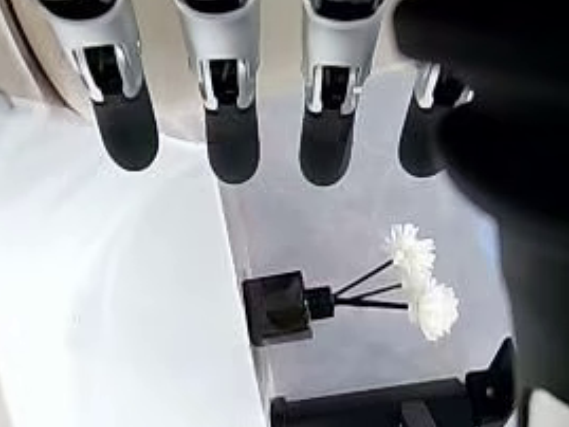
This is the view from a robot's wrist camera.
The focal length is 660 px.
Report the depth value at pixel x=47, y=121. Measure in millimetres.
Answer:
189 mm.
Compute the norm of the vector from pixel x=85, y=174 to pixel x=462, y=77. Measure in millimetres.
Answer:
199 mm.
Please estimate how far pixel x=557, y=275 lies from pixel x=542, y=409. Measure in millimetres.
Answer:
24 mm.
